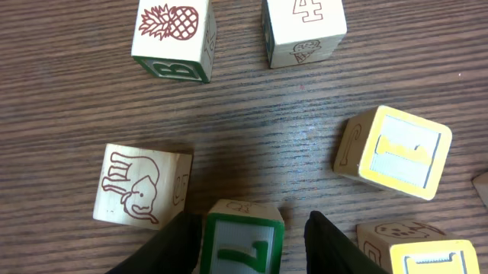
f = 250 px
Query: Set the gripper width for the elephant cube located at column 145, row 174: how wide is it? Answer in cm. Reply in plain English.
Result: About 4 centimetres across.
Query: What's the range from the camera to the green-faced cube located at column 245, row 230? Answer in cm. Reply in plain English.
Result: That's 9 centimetres.
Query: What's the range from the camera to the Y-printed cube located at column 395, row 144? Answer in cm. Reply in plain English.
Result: Looks like 9 centimetres.
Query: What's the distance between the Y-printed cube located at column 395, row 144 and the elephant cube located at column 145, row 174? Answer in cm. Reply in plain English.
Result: 10 centimetres
